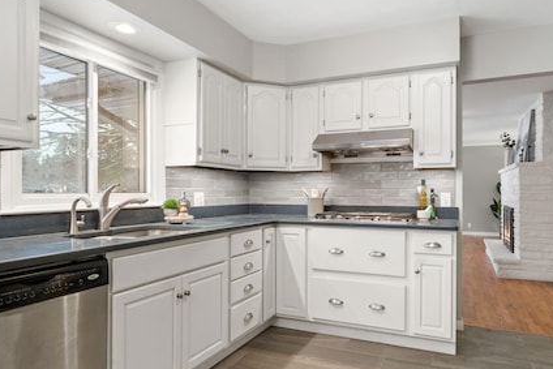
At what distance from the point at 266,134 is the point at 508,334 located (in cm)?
275

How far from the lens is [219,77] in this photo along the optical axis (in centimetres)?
325

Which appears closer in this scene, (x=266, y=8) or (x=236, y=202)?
(x=266, y=8)

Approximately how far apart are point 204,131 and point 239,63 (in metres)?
0.75

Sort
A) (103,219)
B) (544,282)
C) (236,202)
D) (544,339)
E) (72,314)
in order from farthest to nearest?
(544,282) → (236,202) → (544,339) → (103,219) → (72,314)

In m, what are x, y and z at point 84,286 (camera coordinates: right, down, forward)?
(-0.79, 0.42, 1.56)

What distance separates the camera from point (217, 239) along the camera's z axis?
2.43 metres

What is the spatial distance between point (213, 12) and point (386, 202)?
7.25 ft

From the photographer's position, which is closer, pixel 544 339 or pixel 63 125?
pixel 63 125

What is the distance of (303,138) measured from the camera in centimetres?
354

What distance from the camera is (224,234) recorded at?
252 cm

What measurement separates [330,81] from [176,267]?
88.2 inches

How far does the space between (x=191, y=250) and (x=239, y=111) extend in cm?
169

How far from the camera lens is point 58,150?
236 centimetres

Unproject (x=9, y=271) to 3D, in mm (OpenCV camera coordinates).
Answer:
(-930, 309, 1335)

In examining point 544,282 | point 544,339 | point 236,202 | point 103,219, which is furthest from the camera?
point 544,282

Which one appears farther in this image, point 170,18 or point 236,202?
point 236,202

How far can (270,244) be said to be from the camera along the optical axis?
10.0ft

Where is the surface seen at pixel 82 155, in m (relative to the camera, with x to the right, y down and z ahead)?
(-1.26, -0.18, 2.51)

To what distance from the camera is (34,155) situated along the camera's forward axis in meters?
2.23

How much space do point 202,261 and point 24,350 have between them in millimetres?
1056

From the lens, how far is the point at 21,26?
1807 millimetres

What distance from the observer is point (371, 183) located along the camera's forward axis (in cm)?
349
